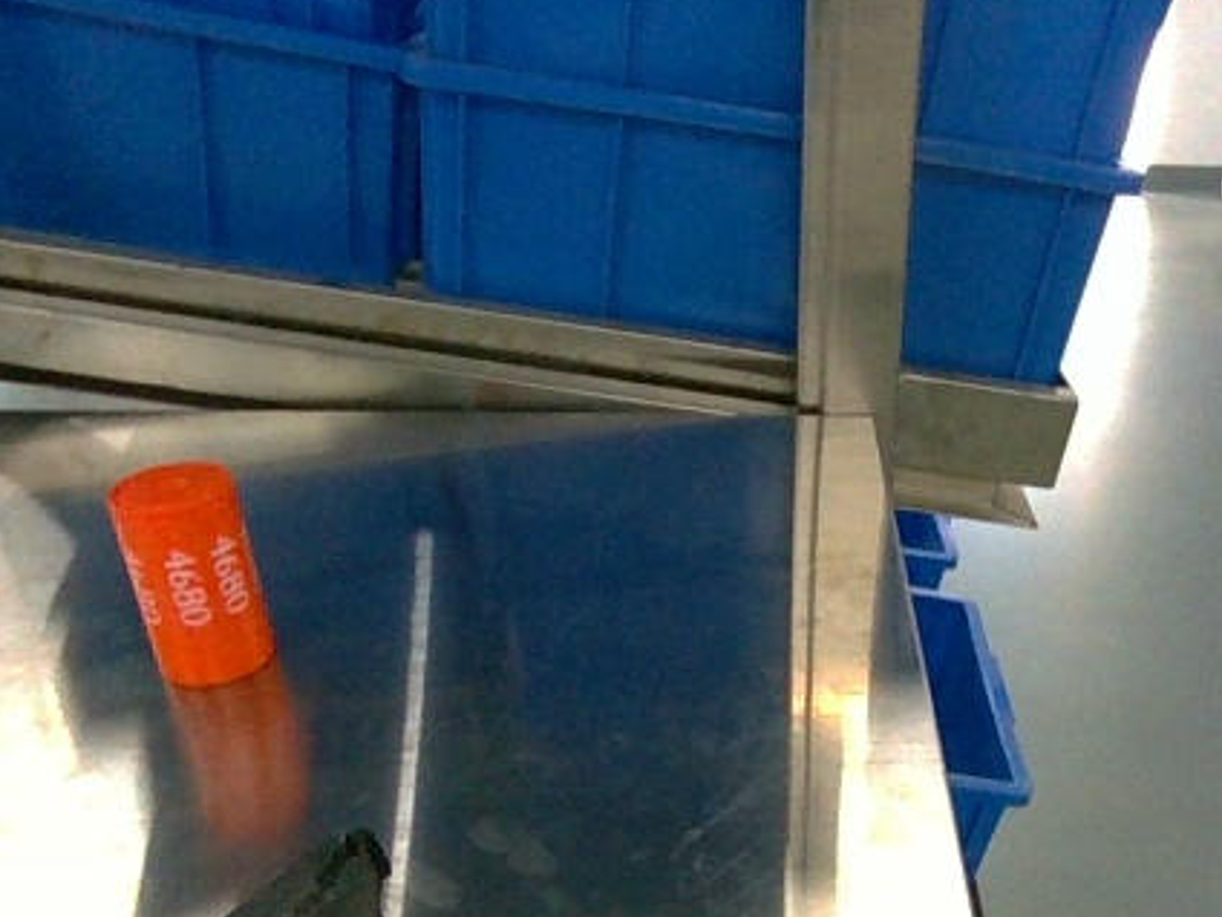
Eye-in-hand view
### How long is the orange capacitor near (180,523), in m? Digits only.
0.093

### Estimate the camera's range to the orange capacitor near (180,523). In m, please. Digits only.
0.447

